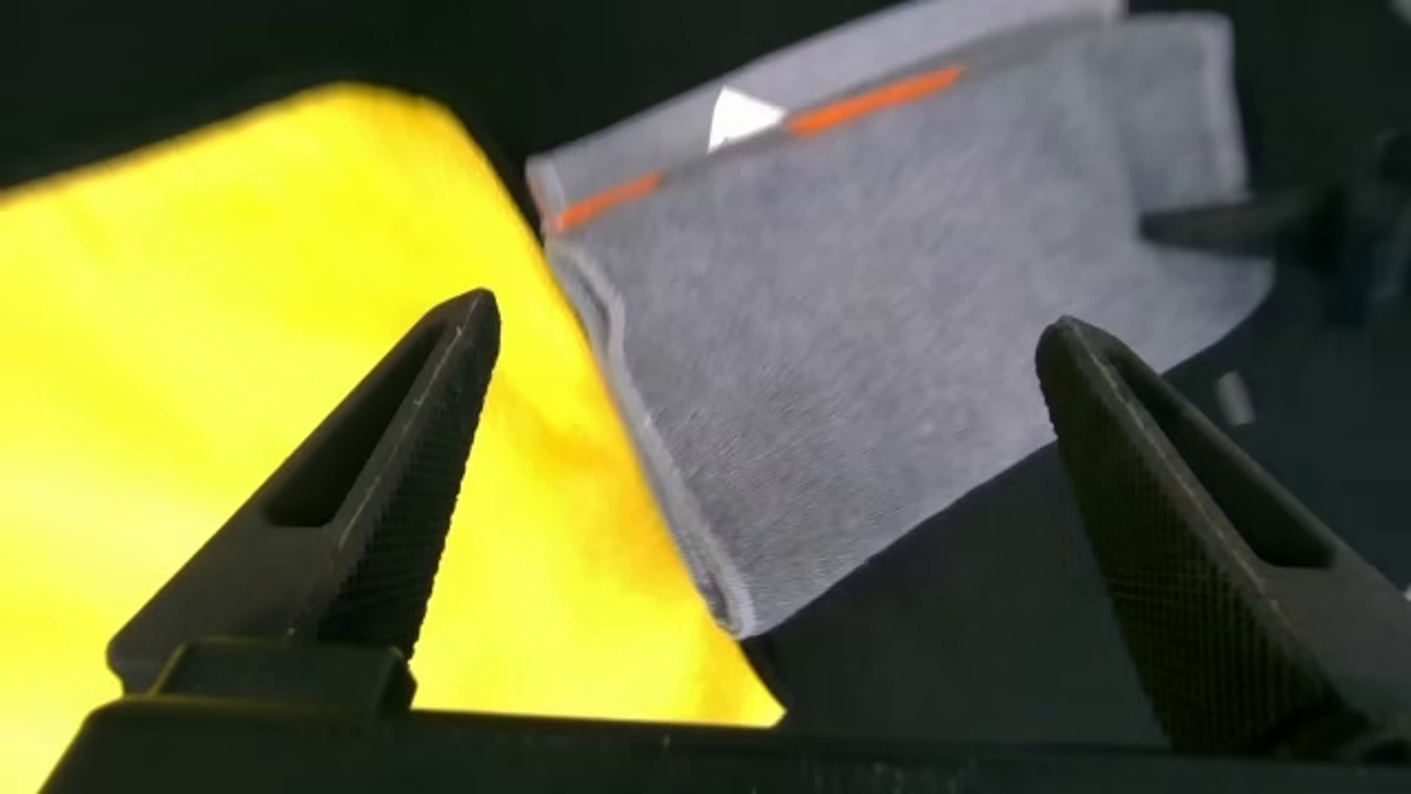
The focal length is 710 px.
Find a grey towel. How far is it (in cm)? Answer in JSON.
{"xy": [821, 294], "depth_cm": 29.2}
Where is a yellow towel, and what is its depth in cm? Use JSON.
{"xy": [228, 263], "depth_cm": 22.6}
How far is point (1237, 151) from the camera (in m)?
0.362
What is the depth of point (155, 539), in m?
0.213
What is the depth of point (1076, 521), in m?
0.337
